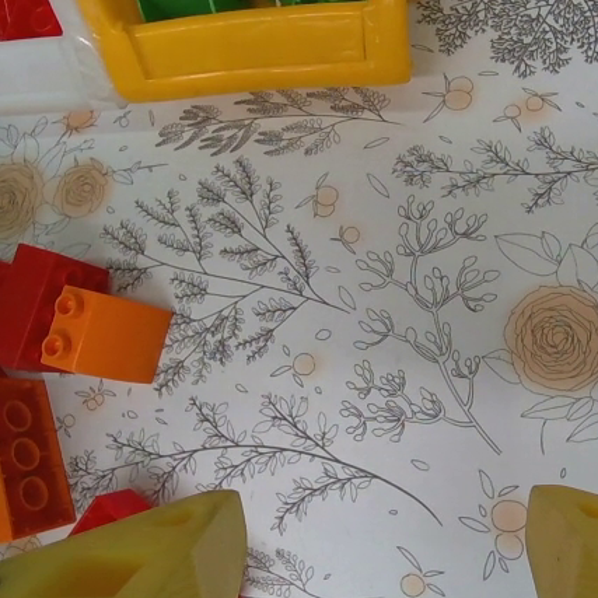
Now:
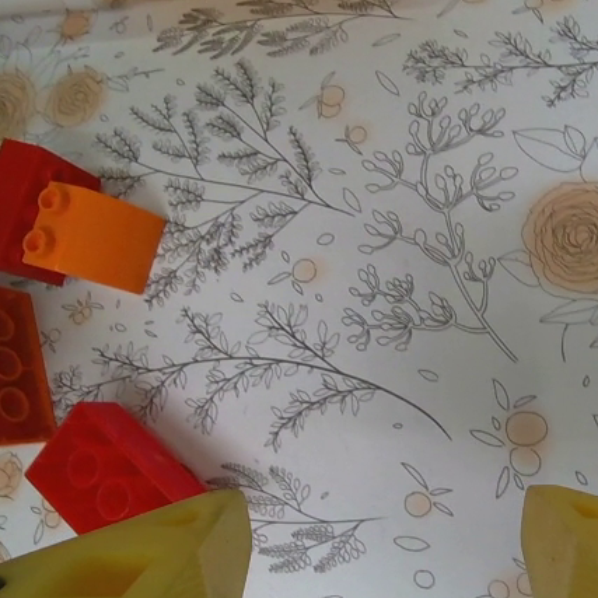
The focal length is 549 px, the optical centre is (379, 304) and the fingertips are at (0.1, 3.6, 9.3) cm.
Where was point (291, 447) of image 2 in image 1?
[296, 530]
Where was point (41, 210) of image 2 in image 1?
[57, 314]
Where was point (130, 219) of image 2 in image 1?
[140, 316]
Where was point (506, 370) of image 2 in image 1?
[491, 461]
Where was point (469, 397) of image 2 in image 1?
[458, 486]
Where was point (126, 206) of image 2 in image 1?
[136, 304]
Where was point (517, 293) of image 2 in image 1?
[500, 389]
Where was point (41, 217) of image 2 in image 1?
[57, 321]
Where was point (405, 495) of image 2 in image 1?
[401, 576]
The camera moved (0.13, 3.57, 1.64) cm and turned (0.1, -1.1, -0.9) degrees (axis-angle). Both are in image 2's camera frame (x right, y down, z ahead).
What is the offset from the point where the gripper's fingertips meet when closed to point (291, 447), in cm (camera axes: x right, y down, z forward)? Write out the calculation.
Same point in image 1: (296, 530)
Lens distortion: small
Corrected for the turn = (296, 530) rotated by (-0.1, 1.1, 0.9) degrees = (303, 529)
Disparity in y = 529 - 447 = 82 px
Pixels from centre = 529 - 304 = 225 px
Depth = (focal length · move down - pixels from centre · move ahead) / disparity = (549 · 3.57 - 225 · 1.64) / 82 = (1959.93 - 369) / 82 = 1590.93 / 82 = 19.4 cm
Right of the camera = (x - centre x) · depth / focal length = (291 - 379) · 19.4 / 549 = -3.1 cm
Down from the camera = (y - centre y) · depth / focal length = (447 - 304) · 19.4 / 549 = 5.1 cm
From the fingertips = (right, down, depth) - fingertips = (-3.1, 5.1, 19.4) - (0.1, 3.6, 9.3) = (-3.2, 1.5, 10.1) cm
Would closing now pinch that exact spot? no
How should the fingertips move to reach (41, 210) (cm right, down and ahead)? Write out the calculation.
Same point in image 1: (57, 314)
Lens distortion: small
Corrected for the turn = (57, 314) rotated by (-0.1, 1.1, 0.9) degrees = (71, 310)
Disparity in y = 310 - 210 = 100 px
Pixels from centre = 310 - 304 = 6 px
Depth = (focal length · move down - pixels from centre · move ahead) / disparity = (549 · 3.57 - 6 · 1.64) / 100 = (1959.93 - 9.84) / 100 = 1950.09 / 100 = 19.5 cm
Right of the camera ≈ -12.2 cm
Down from the camera ≈ -3.4 cm
From the fingertips = (right, down, depth) - fingertips = (-12.2, -3.4, 19.5) - (0.1, 3.6, 9.3) = (-12.3, -7.0, 10.2) cm
Would closing now pinch that exact spot? no
